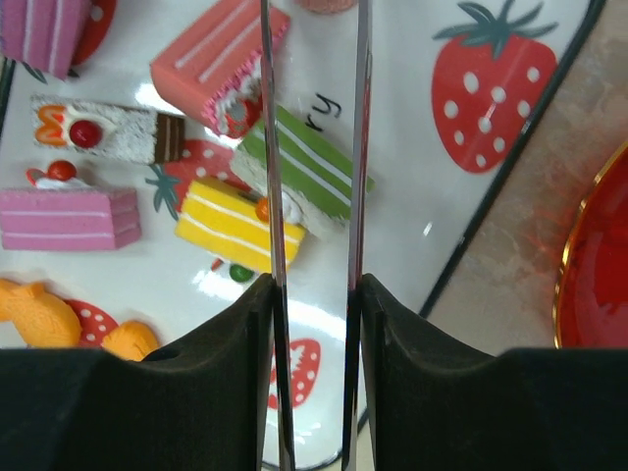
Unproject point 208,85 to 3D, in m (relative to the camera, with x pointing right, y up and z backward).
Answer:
(-0.050, 0.069, -0.170)

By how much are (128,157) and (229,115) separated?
5.6 centimetres

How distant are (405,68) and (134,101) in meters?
0.151

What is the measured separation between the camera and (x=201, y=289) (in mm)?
242

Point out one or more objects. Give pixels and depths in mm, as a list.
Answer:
- red cake (218, 61): 174 mm
- green cake (309, 177): 185 mm
- yellow cake (227, 224): 202 mm

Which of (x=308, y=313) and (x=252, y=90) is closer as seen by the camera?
(x=252, y=90)

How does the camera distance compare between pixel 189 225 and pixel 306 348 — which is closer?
pixel 189 225

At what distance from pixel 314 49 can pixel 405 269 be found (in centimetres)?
13.3

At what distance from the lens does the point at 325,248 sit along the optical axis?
0.756ft

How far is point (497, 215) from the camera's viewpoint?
22.4 centimetres

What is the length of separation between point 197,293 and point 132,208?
0.064 meters

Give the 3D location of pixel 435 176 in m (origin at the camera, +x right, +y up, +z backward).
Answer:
(0.064, 0.036, -0.215)

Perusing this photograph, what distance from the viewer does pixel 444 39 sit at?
0.198 meters

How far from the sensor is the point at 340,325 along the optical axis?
0.242 meters

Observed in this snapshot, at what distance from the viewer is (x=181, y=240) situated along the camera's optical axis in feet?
0.770

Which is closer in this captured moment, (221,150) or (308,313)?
(221,150)

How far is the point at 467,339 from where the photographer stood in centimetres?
24.4

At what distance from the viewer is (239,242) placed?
20.4cm
